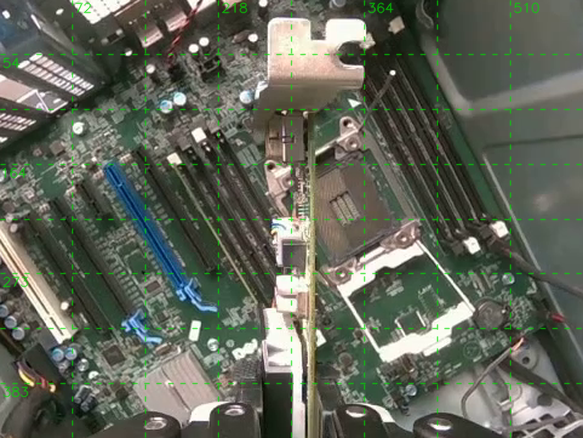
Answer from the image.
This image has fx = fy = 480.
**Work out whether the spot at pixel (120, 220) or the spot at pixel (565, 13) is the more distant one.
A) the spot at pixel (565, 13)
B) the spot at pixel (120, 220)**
B

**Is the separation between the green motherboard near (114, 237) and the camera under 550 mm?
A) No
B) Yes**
B

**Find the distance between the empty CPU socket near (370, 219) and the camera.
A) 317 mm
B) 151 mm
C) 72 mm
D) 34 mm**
A

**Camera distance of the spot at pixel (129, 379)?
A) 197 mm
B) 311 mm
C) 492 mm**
B

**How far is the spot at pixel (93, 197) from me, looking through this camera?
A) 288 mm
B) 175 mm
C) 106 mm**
A

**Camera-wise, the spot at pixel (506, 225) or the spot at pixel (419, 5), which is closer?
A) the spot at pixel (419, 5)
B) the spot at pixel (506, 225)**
A

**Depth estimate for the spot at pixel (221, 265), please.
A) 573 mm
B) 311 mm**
B

